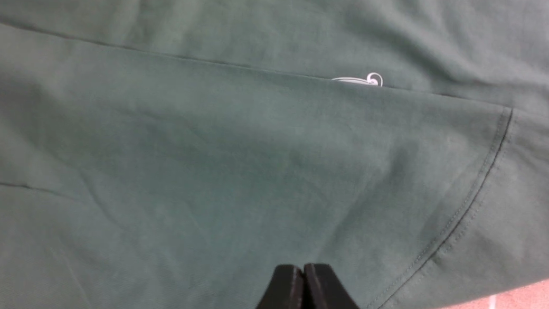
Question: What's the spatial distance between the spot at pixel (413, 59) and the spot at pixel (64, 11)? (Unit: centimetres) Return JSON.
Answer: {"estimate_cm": 22.1}

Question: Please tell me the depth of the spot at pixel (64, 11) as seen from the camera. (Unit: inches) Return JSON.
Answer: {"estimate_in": 12.3}

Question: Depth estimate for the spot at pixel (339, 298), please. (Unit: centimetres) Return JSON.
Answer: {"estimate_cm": 9.4}

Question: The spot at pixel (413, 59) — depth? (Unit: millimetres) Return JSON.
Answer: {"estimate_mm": 291}

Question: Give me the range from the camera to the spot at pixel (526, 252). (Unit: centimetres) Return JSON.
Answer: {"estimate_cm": 23.9}

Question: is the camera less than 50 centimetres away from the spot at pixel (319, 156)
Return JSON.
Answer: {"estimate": true}

